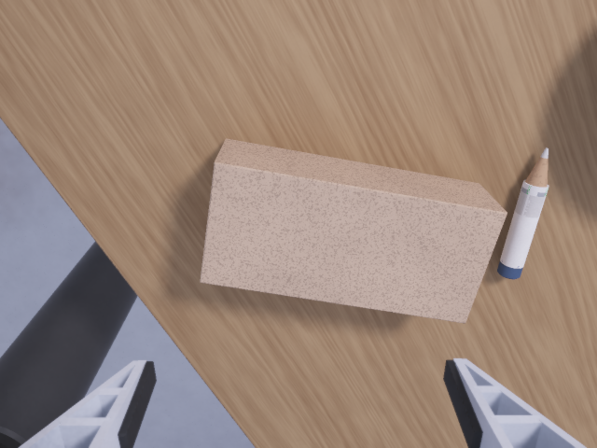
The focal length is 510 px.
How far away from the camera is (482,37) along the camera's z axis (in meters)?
0.31

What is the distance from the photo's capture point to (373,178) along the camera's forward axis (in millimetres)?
309

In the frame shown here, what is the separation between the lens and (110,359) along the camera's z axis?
1486mm

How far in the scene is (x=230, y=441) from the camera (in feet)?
5.31

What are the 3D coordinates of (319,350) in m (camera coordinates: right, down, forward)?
(0.016, 0.099, 0.400)

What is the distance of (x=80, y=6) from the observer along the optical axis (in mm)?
298

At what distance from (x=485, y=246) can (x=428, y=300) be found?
0.157 feet

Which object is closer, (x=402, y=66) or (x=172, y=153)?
(x=402, y=66)

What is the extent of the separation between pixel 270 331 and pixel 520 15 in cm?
27.1

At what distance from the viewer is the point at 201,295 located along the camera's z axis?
0.38 m

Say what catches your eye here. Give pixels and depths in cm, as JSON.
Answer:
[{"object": "marker", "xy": [524, 219], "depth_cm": 33.9}, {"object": "box", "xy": [347, 231], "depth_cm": 30.1}]

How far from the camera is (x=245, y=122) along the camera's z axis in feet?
1.07

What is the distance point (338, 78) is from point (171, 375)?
4.495ft

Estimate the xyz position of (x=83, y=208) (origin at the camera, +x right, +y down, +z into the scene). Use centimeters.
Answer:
(-14.7, -1.1, 35.0)

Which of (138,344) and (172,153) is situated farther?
(138,344)

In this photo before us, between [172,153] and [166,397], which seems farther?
[166,397]

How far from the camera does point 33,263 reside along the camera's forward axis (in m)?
1.36

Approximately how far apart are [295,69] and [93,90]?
0.412ft
